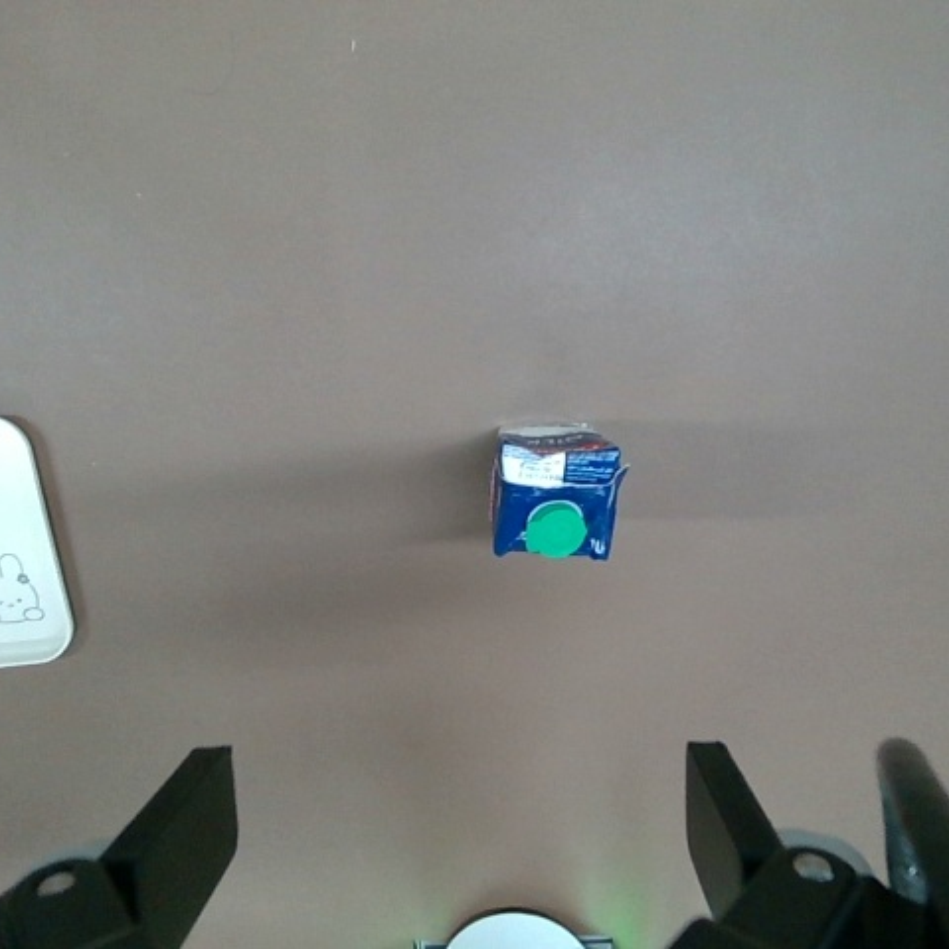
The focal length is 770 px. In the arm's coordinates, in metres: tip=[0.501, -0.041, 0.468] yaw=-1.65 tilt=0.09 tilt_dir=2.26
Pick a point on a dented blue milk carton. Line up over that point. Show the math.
Dented blue milk carton: at (556, 473)
Spot straight below the gripper: (518, 500)
Gap right in the image ≈ 0.022 m
Gap up in the image ≈ 0.015 m
Image right, in the arm's axes = (cos(yaw), sin(yaw)) = (cos(-1.65), sin(-1.65)) = (-0.079, -0.997)
Image up, in the arm's axes = (-sin(yaw), cos(yaw)) = (0.997, -0.079)
Move = gap right × image right + gap up × image up = 0.022 × (-0.079, -0.997) + 0.015 × (0.997, -0.079) = (0.013, -0.023) m
Goal = tip + move = (0.501, -0.041) + (0.013, -0.023) = (0.514, -0.064) m
Length of the move = √(0.013² + (-0.023)²) = 0.026 m
Lined up to begin with (within 0.02 m)? 0.026 ≥ 0.02, so no
